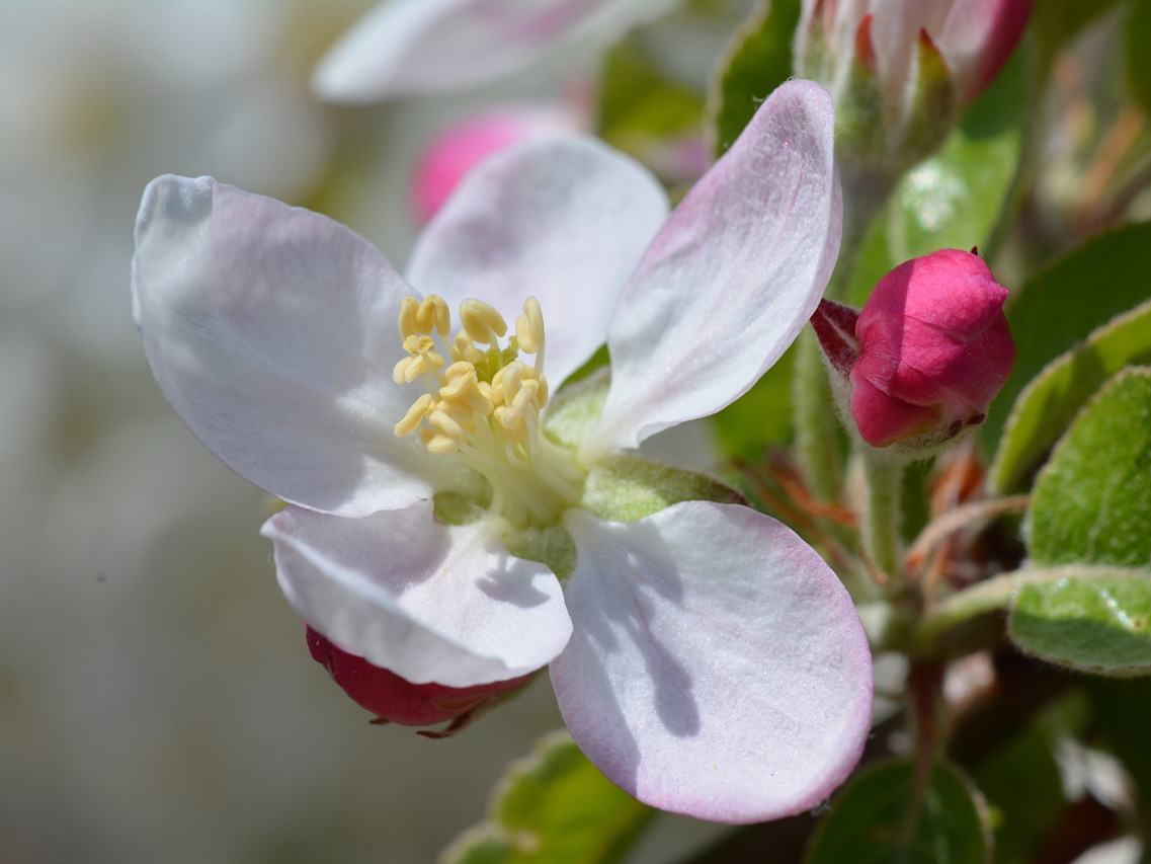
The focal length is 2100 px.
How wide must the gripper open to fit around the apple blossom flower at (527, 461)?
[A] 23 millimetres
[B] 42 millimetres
B
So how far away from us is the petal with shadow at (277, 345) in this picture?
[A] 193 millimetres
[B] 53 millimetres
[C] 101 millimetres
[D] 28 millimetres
C
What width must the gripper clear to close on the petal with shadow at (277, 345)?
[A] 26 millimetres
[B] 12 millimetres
B
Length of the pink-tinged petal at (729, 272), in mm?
20 millimetres
